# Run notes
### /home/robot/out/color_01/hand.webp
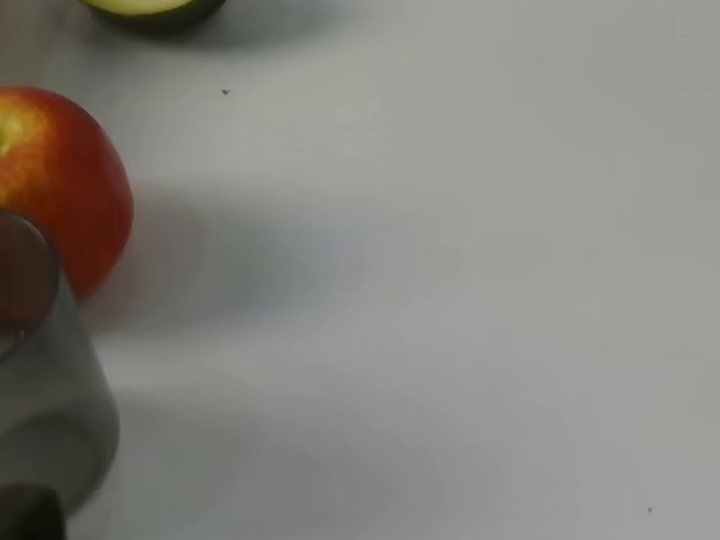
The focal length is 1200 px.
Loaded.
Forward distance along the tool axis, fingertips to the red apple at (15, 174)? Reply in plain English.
Around 28.9 centimeters forward.
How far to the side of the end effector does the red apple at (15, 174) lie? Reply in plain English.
Something like 15.8 centimeters to the left.
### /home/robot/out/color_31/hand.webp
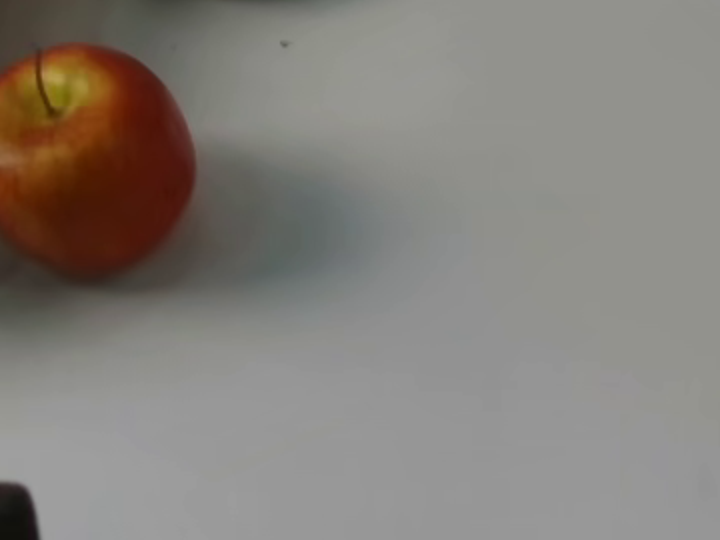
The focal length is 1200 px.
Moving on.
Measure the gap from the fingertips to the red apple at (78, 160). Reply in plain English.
I'd put it at 32.7 centimeters.
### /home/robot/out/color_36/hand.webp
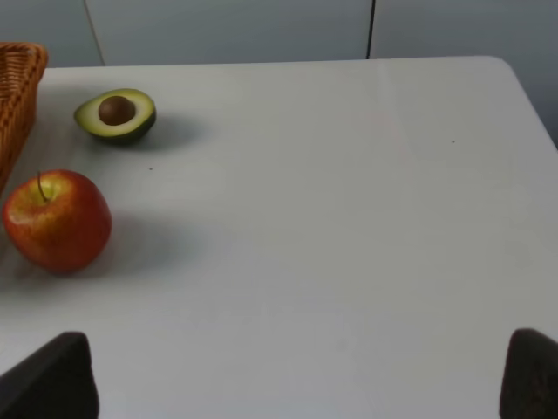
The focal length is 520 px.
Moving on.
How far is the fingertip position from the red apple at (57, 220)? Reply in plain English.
It's 33.8 centimeters.
